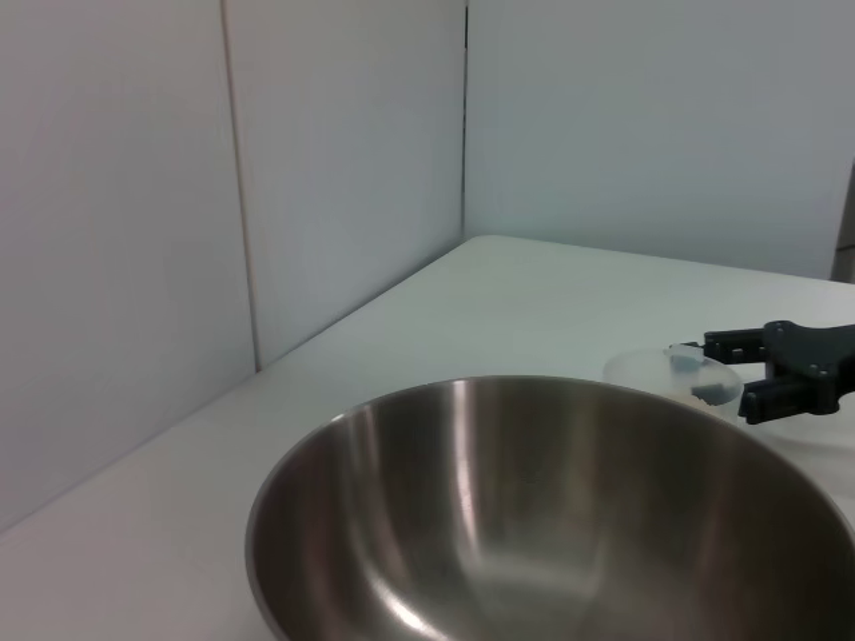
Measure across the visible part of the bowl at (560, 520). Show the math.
Actual size: about 21.8 cm
Edge pixels: (253, 508), (835, 508)
Apparent size = 835 - 253 = 582 px
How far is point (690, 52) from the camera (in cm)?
78.7
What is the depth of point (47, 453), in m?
0.46
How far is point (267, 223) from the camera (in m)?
0.59
